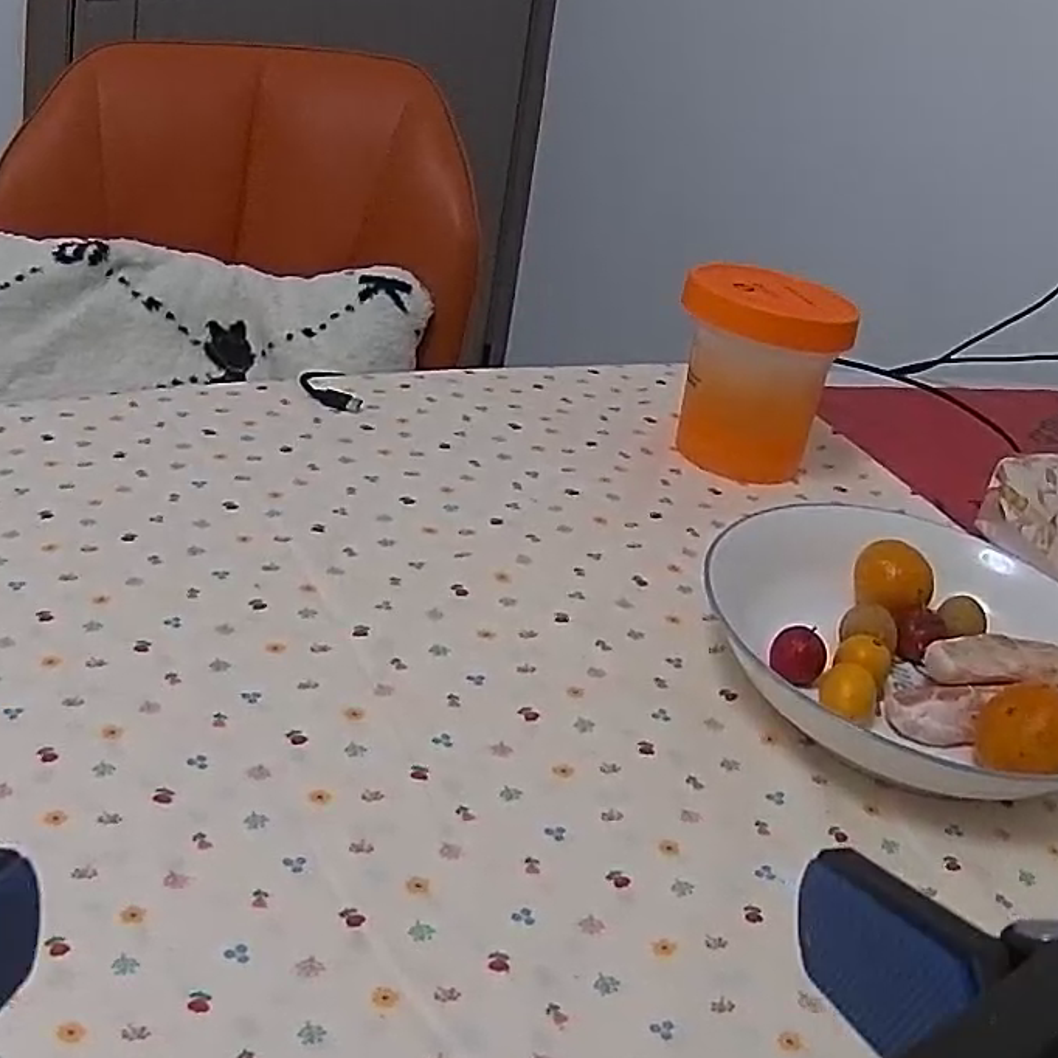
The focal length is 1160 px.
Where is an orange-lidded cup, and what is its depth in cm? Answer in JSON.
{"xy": [767, 329], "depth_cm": 59.4}
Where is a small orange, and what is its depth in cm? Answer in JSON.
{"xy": [1026, 728], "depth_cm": 39.4}
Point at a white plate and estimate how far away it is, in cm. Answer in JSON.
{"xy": [776, 567], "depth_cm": 51.1}
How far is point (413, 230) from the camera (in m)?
1.031
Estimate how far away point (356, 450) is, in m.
0.619
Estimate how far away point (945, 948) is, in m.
0.103
